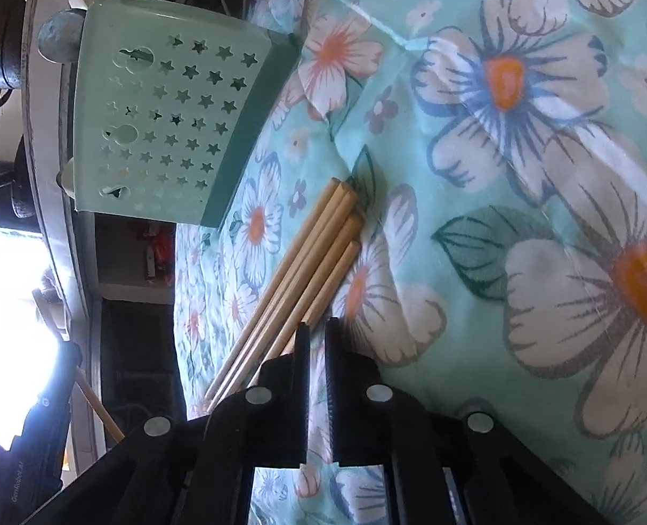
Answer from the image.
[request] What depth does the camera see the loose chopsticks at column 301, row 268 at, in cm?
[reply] 12.5cm
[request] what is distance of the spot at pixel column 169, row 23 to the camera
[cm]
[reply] 13.5cm
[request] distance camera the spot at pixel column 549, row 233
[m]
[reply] 0.063m
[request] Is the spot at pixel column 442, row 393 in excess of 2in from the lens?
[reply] yes
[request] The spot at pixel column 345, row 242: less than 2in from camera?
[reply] no
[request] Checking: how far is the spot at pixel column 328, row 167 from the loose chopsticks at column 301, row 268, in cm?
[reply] 4.3cm
